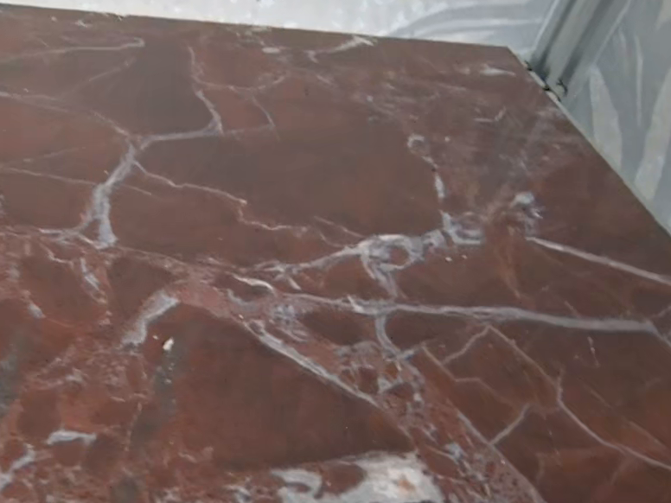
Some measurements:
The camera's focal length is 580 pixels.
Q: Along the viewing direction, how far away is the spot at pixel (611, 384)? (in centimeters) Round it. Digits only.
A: 25
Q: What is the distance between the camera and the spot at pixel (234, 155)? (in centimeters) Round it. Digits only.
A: 30
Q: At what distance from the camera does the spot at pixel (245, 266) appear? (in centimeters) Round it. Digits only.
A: 24
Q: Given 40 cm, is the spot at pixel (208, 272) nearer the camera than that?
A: Yes
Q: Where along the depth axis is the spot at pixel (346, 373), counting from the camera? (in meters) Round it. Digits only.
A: 0.21
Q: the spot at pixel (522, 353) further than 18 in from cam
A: No
